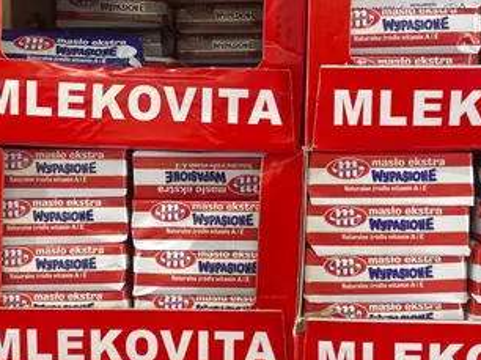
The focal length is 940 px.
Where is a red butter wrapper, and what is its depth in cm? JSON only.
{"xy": [389, 230], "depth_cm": 59.5}
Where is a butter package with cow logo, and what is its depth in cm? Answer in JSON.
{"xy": [384, 279], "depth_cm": 59.7}
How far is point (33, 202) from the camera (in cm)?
60.8
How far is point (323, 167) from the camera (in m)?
0.588
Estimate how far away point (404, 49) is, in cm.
58.8
